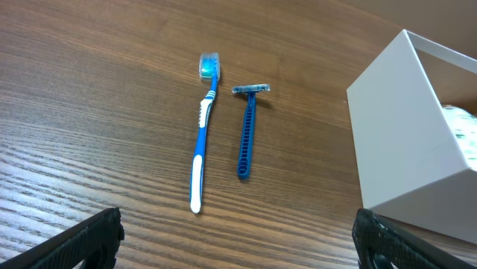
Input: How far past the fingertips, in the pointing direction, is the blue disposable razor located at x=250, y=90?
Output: Still 20.0cm.
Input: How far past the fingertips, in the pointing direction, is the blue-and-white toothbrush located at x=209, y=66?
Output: Still 21.7cm.
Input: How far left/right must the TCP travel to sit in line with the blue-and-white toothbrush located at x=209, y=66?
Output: Roughly 3.4cm left for the blue-and-white toothbrush located at x=209, y=66.
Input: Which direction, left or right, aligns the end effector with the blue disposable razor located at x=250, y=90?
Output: Right, no doubt.
